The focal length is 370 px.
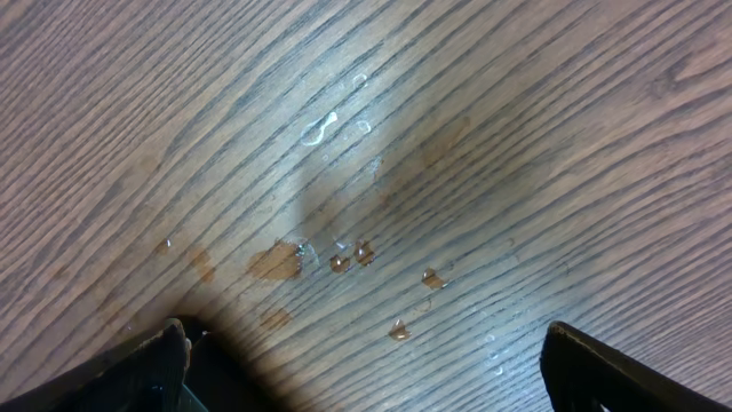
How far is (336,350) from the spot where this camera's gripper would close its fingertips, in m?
0.119

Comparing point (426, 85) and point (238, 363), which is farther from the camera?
point (238, 363)

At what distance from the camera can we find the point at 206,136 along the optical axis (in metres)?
0.185

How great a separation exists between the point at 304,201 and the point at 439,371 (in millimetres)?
117

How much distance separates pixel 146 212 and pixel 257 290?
7.2 centimetres

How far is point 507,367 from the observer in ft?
0.647

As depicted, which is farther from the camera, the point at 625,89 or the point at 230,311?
the point at 230,311

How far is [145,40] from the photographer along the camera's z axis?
0.177 meters

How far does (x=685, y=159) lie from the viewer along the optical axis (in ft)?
0.554

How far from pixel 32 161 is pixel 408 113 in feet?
0.652

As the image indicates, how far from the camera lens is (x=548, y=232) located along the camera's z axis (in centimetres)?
18.1

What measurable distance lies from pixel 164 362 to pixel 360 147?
123 mm

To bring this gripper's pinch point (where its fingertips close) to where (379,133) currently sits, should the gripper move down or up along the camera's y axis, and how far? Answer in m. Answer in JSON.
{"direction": "up", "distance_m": 0.069}

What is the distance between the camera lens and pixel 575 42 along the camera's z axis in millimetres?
163

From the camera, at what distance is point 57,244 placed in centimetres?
20.4

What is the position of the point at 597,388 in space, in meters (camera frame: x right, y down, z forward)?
(0.047, 0.037, 0.074)

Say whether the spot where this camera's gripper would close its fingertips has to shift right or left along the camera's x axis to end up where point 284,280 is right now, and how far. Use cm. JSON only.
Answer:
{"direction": "left", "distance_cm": 4.2}

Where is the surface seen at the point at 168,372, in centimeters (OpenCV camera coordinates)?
(-4.6, 4.0, 8.8)

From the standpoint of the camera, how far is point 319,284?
0.196m

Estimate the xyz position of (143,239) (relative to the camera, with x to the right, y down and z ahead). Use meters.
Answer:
(-0.118, 0.019, 0.199)

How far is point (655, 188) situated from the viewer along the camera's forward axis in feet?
0.565

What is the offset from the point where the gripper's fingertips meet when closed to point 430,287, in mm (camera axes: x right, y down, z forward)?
(35, 8, 97)

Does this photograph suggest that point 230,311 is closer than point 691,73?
No

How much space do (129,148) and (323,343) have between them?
14.4 cm

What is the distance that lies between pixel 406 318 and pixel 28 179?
21.6 centimetres
